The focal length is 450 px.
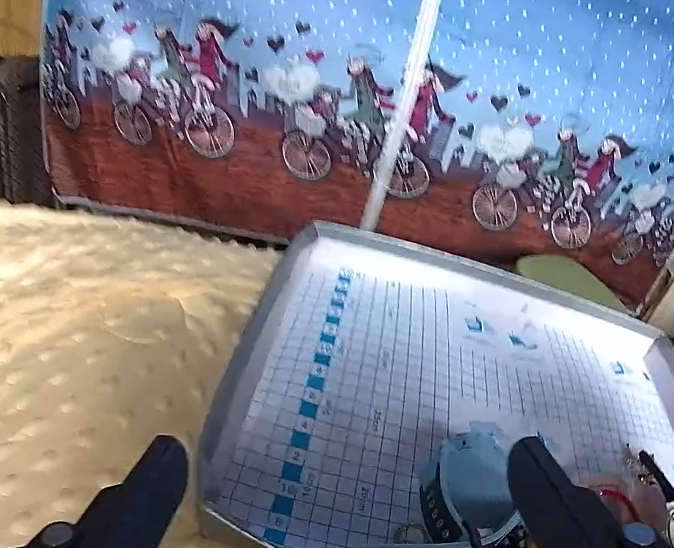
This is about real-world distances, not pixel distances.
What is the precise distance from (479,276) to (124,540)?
1.090 ft

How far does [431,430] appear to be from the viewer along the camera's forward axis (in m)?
0.247

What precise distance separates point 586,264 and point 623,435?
71.9 centimetres

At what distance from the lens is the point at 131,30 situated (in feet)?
2.252

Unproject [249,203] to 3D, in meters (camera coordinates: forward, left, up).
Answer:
(0.885, 0.176, 0.142)

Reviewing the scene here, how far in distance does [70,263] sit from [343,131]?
0.577 meters

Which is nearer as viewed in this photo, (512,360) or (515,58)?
(512,360)

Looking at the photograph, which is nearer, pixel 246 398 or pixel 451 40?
pixel 246 398

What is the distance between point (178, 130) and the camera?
804mm

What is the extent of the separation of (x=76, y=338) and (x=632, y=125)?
89.7 cm

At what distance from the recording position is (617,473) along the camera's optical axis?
9.48 inches

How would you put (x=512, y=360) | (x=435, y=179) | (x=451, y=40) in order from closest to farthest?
(x=512, y=360) → (x=451, y=40) → (x=435, y=179)

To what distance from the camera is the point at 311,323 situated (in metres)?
0.297

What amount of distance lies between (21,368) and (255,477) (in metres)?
0.141

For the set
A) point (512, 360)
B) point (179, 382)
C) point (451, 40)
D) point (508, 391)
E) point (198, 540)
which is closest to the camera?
point (198, 540)

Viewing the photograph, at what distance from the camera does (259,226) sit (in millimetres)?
913

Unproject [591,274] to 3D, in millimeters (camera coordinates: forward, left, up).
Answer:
(904, -577, 10)

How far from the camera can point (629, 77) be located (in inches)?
25.05

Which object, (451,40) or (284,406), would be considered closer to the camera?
(284,406)

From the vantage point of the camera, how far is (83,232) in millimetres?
316

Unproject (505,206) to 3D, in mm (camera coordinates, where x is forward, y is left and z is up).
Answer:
(817, -323, 136)

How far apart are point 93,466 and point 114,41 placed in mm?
823

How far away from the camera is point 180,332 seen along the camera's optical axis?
251 millimetres
